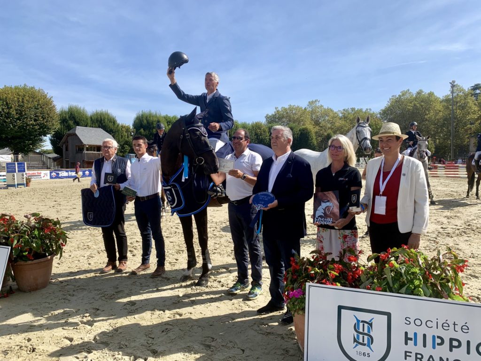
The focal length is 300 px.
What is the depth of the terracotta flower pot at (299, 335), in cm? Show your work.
Opposite edges: (301, 312), (301, 350)
Physical span ≈ 30.6 cm
Span in the image = 350 - 312 = 38 px
Distance from the camera = focal length * physical span / span in the image = 300 * 30.6 / 38 = 241.6 cm
